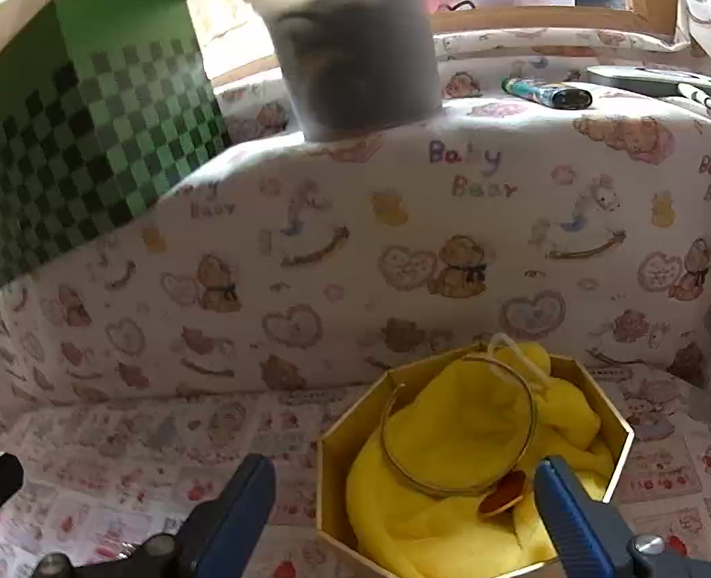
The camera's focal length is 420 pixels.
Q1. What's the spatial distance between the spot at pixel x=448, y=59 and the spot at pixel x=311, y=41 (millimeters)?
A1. 111 mm.

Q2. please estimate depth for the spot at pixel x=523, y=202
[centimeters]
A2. 17.0 cm.

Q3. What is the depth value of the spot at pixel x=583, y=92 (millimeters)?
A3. 160 mm.

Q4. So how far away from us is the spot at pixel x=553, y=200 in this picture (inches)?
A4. 6.5 in.

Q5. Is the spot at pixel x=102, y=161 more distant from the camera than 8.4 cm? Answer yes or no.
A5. Yes.

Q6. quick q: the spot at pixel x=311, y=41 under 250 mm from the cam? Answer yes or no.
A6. Yes.

